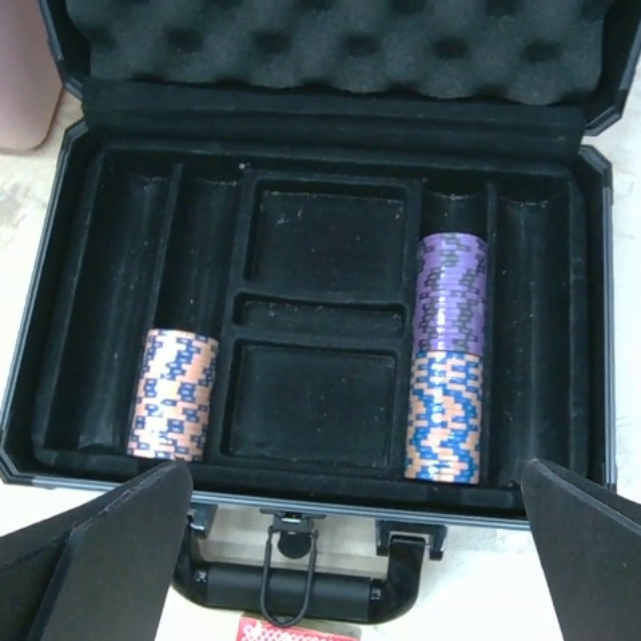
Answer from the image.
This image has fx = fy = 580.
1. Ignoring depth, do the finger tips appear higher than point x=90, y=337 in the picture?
No.
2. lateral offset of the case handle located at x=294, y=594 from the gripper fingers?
The lateral shift required before the jaws line up with the case handle located at x=294, y=594 is 35 millimeters to the left.
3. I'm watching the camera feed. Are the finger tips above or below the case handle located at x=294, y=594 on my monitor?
The finger tips appear above the case handle located at x=294, y=594 in the photo.
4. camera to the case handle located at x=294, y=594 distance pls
From the lens, the case handle located at x=294, y=594 is about 304 millimeters away.
